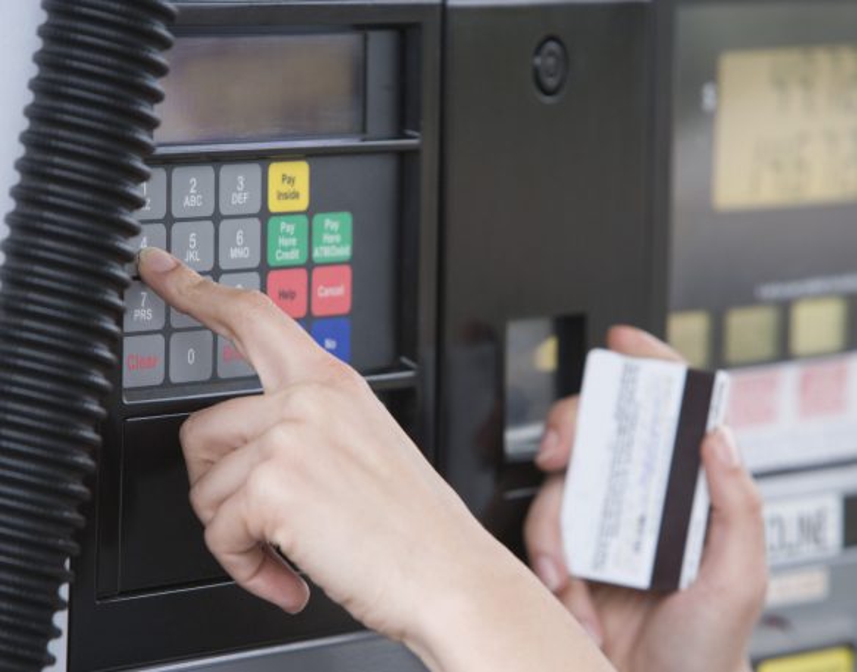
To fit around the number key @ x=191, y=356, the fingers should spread 20 millimetres.
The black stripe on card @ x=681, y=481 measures 11 millimetres across.
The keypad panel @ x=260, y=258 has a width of 115 millimetres.
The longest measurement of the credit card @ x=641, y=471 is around 92 millimetres.
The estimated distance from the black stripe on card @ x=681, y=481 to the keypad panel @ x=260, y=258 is 211 millimetres.
